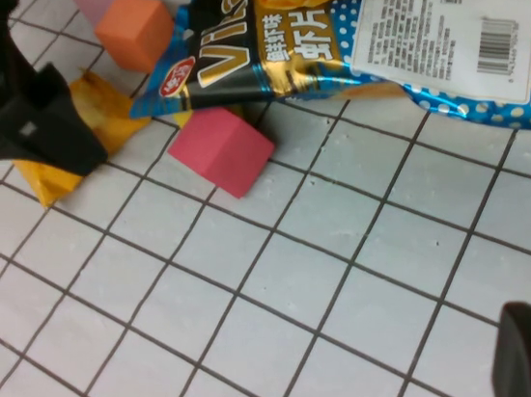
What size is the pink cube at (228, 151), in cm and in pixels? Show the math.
Real size ≈ 4.8 cm
Edges: (186, 124), (259, 172)
Apparent size = √((259 - 186)² + (172 - 124)²) = 87 px
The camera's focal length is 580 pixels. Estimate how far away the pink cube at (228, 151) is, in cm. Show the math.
Distance from the camera = focal length · real size / apparent size = 580 · 4.8 / 87 = 32.0 cm
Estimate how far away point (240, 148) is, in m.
0.307
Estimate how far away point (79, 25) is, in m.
0.426
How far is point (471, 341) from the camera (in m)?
0.266
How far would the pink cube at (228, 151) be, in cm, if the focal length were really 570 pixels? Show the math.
Distance from the camera = focal length · real size / apparent size = 570 · 4.8 / 87 = 31.4 cm
